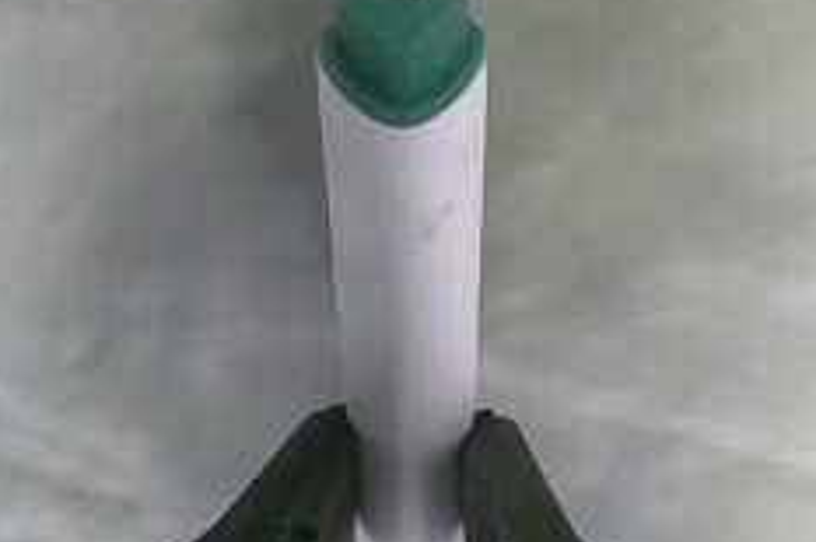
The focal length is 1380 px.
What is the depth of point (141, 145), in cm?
14.1
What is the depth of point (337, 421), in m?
0.140
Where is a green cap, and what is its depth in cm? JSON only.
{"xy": [404, 47], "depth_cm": 9.8}
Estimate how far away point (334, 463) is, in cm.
12.7
